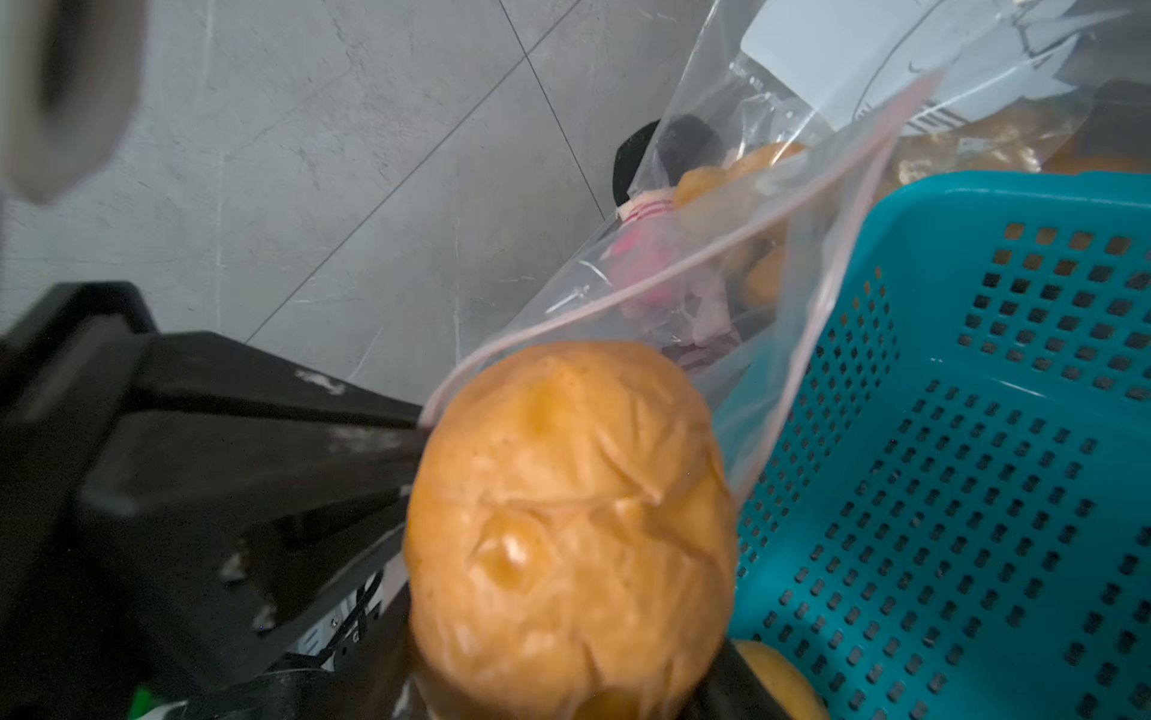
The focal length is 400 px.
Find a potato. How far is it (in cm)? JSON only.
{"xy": [568, 530], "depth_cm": 5.5}
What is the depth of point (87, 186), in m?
0.314
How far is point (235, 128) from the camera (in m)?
0.342
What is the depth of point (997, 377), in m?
0.227
